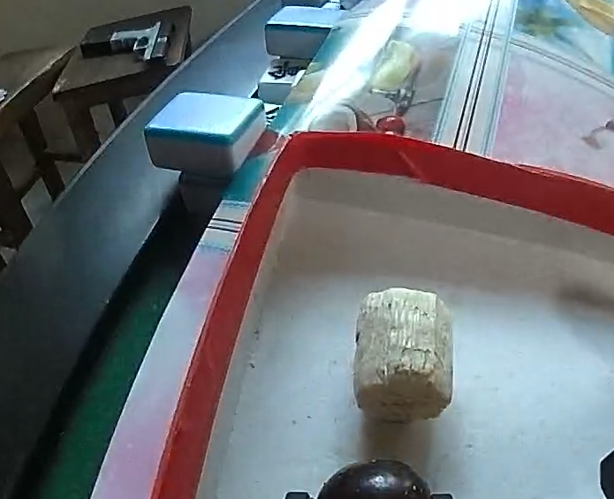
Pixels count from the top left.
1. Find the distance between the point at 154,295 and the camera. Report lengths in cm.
19.2 centimeters
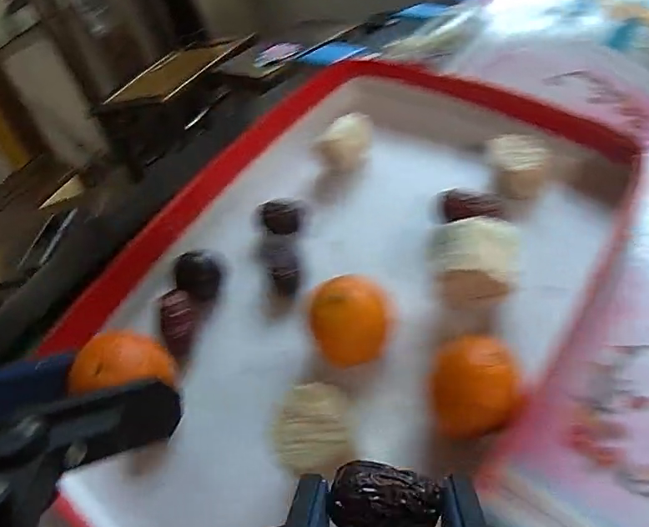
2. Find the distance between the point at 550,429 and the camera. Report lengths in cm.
17.0 centimeters
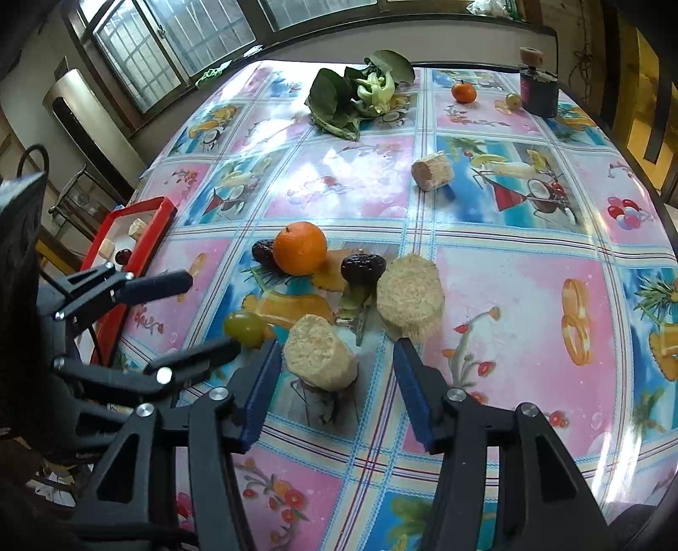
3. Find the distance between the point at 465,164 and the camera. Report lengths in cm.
18.9 centimeters
